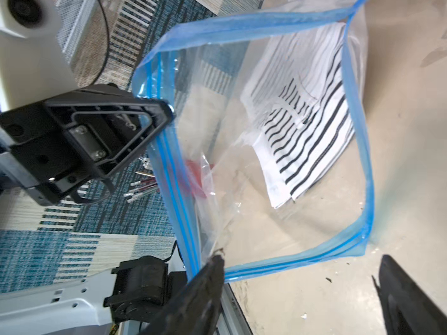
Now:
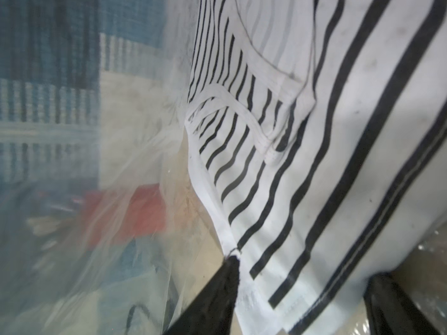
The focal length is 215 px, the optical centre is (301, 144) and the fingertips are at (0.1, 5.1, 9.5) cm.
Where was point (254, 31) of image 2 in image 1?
[303, 79]
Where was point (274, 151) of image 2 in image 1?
[302, 124]
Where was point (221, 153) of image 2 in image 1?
[274, 128]
